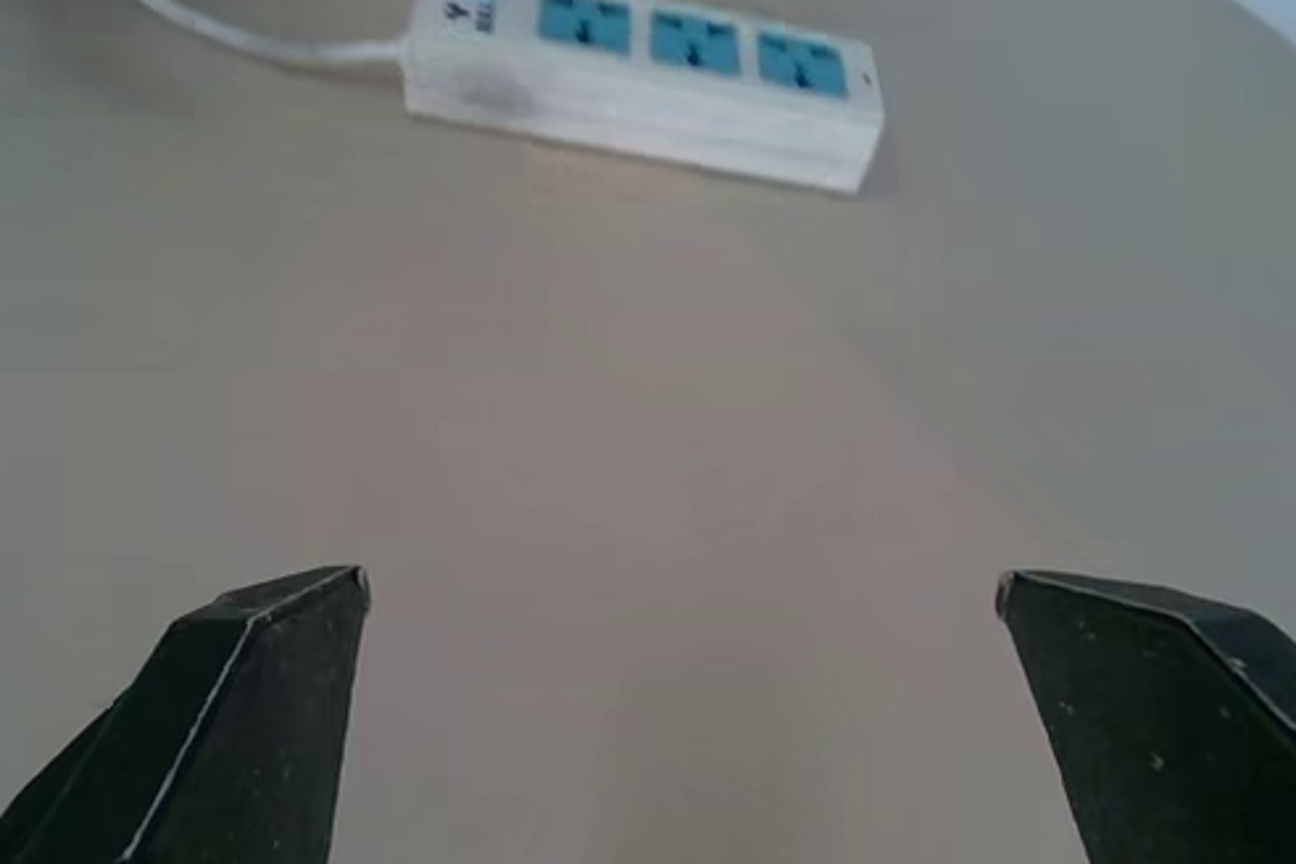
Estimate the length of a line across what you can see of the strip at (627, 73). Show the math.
True span ~ 17.9 cm
Opposite edges: (410, 30), (880, 124)
Span in pixels = sqrt((880 - 410)**2 + (124 - 30)**2) = 479 px
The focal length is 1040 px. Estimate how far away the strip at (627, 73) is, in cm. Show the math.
Distance = focal length * true span / span in pixels = 1040 * 17.9 / 479 = 38.9 cm
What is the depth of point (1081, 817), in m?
0.09
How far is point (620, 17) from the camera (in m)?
0.39
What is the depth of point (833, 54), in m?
0.41
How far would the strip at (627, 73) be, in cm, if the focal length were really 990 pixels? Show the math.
Distance = focal length * true span / span in pixels = 990 * 17.9 / 479 = 37.0 cm
